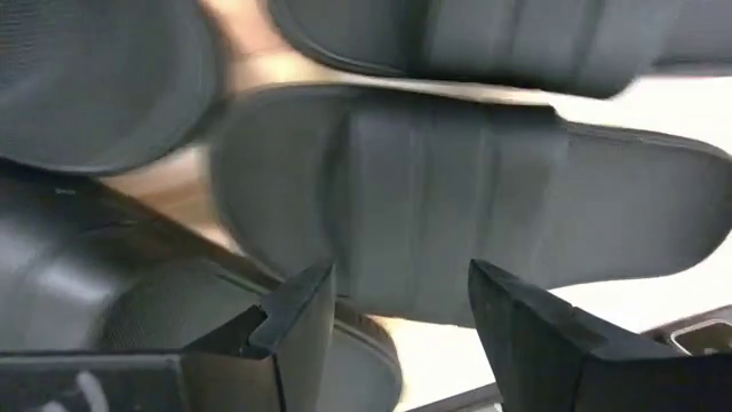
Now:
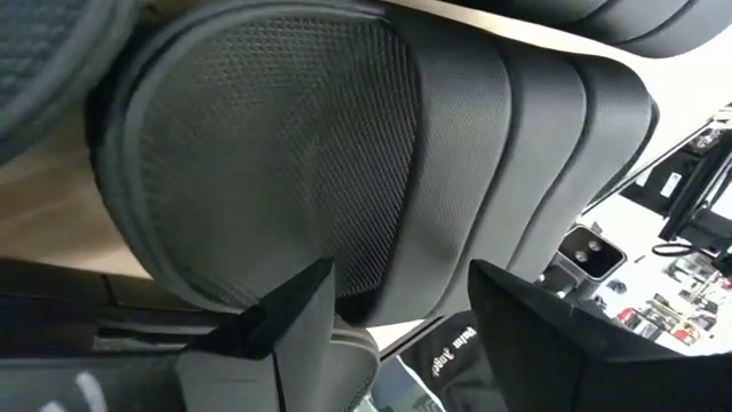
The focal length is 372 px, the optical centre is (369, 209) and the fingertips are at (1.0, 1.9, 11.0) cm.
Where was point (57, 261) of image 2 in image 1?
[188, 228]
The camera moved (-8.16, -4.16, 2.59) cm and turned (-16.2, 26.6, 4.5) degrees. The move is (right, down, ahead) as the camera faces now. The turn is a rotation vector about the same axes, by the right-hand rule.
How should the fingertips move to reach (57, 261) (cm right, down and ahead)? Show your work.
Match in image 1: (188, 228)
Lens distortion: small
With the camera's turn undone = (188, 228) rotated by (16.2, -26.6, -4.5) degrees = (-129, 133)
Disparity in x = -129 - 57 = -186 px
Pixels from centre = -129 - 369 = -498 px
Depth = (focal length * move right - pixels from centre * move ahead) / disparity = (372 * (-8.16) - (-498) * 2.59) / (-186) = (-3035.52 - (-1289.82)) / (-186) = -1745.7 / (-186) = 9.4 cm
Right of the camera = (x - centre x) * depth / focal length = (57 - 369) * 9.4 / 372 = -7.9 cm
Down from the camera = (y - centre y) * depth / focal length = (261 - 209) * 9.4 / 372 = 1.3 cm
From the fingertips = (right, down, depth) - fingertips = (-7.9, 1.3, 9.4) - (1.0, 1.9, 11.0) = (-8.9, -0.6, -1.6) cm
Would the fingertips close on that exact spot? no
